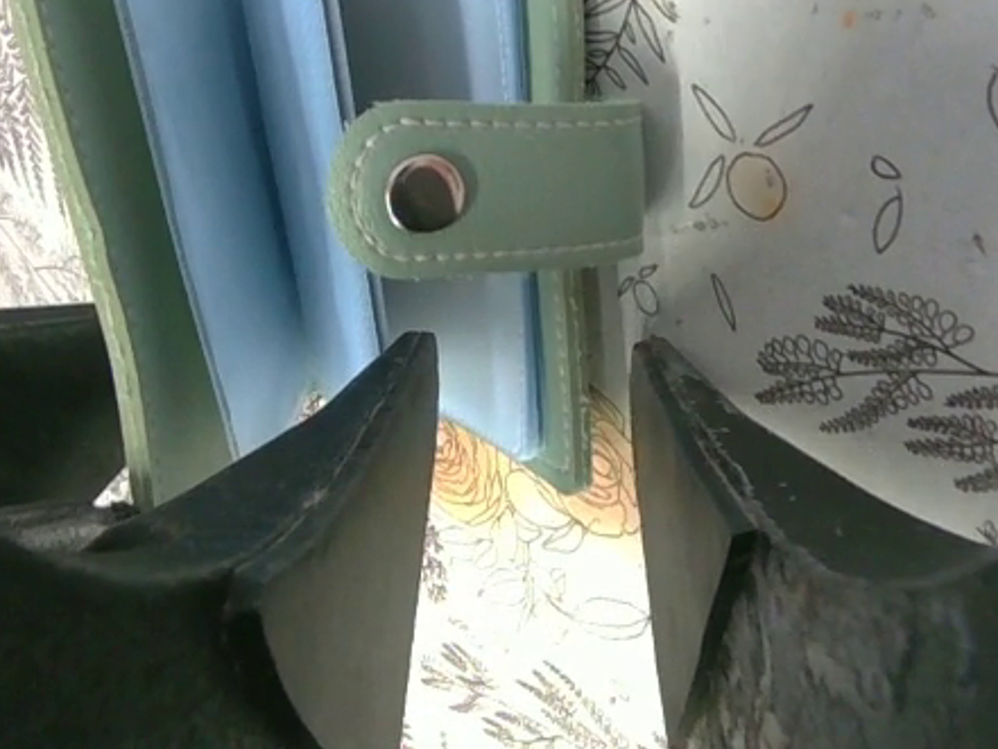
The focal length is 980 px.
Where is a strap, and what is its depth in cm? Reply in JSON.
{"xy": [539, 159], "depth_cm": 12.8}
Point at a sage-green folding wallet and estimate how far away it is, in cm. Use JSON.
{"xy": [347, 173], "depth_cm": 11.9}
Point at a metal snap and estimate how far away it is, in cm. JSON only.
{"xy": [426, 195], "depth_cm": 12.3}
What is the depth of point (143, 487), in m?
0.14
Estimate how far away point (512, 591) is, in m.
0.20
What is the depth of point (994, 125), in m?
0.11
